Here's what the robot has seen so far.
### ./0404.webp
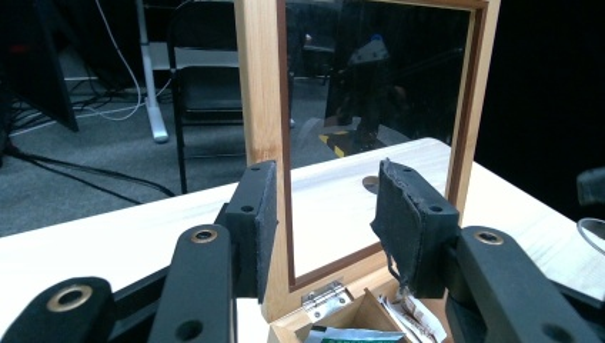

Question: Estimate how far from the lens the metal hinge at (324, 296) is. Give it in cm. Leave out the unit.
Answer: 23.2

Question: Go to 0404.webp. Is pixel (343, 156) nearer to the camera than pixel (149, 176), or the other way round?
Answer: pixel (343, 156)

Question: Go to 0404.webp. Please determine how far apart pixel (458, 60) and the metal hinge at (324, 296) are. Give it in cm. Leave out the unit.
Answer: 21.2

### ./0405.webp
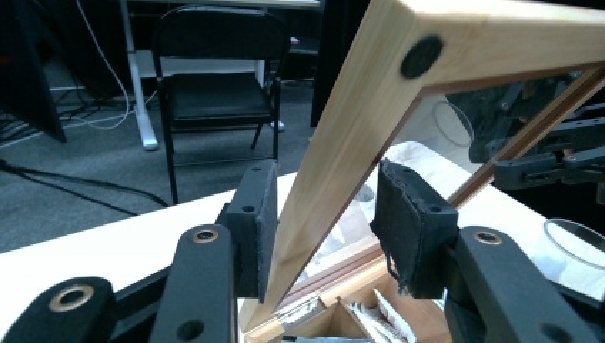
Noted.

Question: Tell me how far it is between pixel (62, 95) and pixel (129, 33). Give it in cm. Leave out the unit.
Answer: 68.5

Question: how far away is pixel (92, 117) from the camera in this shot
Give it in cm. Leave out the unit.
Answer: 176.3

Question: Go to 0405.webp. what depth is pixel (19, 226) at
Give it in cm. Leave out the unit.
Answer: 110.0

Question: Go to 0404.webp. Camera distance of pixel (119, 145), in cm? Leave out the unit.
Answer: 152.2

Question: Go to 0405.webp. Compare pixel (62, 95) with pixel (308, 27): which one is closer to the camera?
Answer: pixel (62, 95)

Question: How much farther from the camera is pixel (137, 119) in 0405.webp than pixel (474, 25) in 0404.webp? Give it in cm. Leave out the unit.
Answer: 146.8

